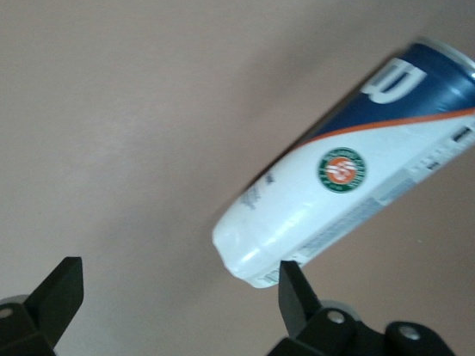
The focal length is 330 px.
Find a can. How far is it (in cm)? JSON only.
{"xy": [407, 123], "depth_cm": 19.9}
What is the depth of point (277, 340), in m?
0.369
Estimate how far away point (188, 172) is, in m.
0.316
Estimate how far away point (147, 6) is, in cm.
26.9
